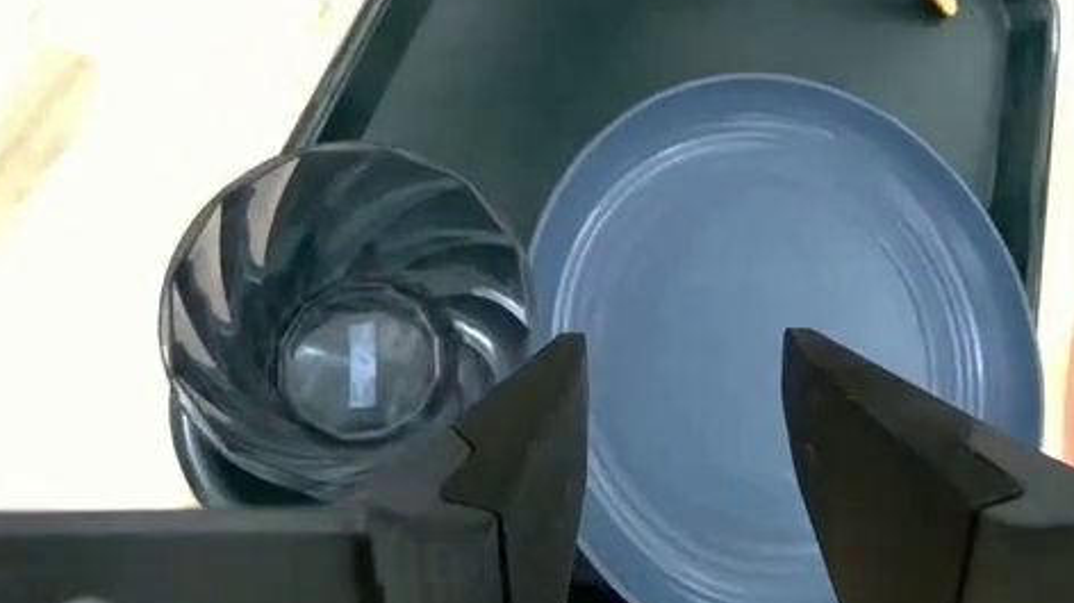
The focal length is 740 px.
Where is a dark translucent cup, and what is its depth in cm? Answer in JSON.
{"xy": [294, 362], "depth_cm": 26.9}
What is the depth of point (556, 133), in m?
0.344
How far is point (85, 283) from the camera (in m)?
0.268
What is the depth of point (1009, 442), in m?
0.070
